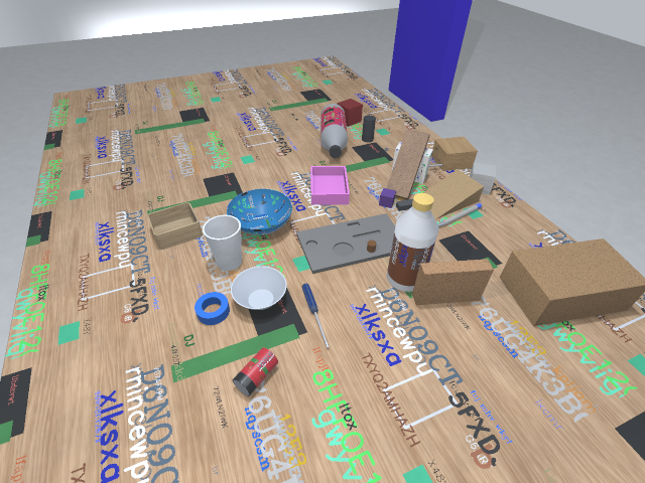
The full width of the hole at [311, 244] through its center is 23 mm.
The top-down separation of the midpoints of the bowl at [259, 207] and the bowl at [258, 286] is 195 mm.
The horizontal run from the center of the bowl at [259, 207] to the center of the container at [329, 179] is 192 mm.
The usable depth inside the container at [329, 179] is 24 mm.
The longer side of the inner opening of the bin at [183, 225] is 81 mm.
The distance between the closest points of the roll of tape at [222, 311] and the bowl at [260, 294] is 15 mm.
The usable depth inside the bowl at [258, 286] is 33 mm.
